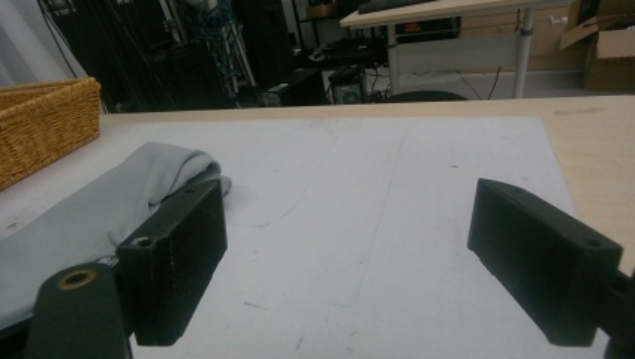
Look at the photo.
camera to the spot at (319, 165) longer than camera to the spot at (180, 229)? Yes or no?
yes

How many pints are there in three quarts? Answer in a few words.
Six pints

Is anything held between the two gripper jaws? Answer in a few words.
No, nothing between them

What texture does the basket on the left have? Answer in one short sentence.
It has a woven, wicker-like texture.

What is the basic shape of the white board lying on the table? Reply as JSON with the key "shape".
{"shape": "rectangle"}

